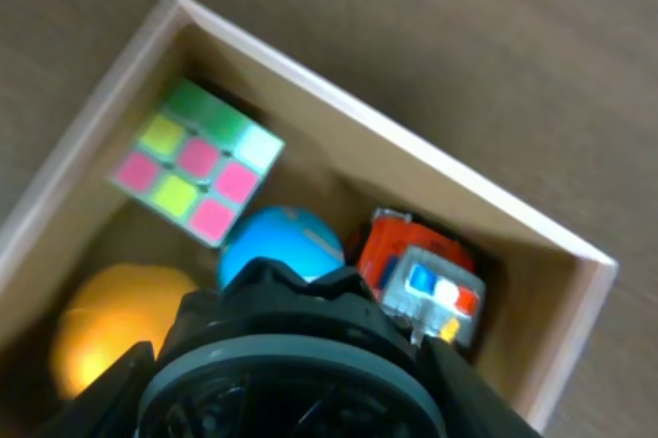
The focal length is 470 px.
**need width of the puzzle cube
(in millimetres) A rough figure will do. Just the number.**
62

